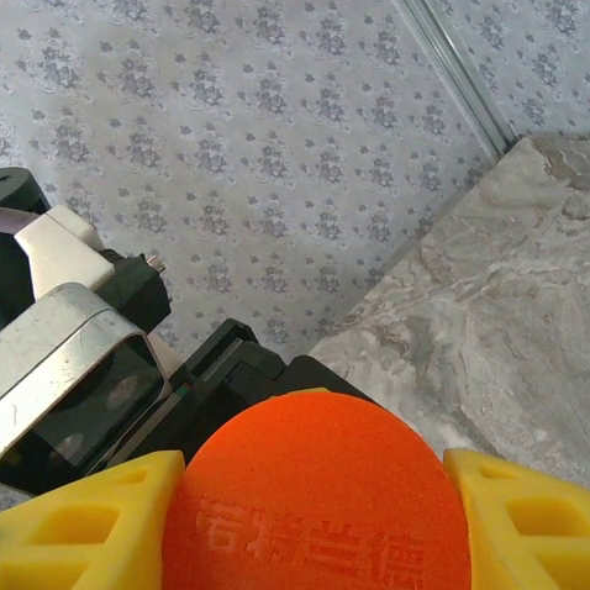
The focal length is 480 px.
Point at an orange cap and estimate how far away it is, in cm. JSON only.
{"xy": [314, 491], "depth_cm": 7.5}
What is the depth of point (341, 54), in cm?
67.0
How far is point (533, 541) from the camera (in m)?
0.059
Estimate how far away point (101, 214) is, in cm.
63.4
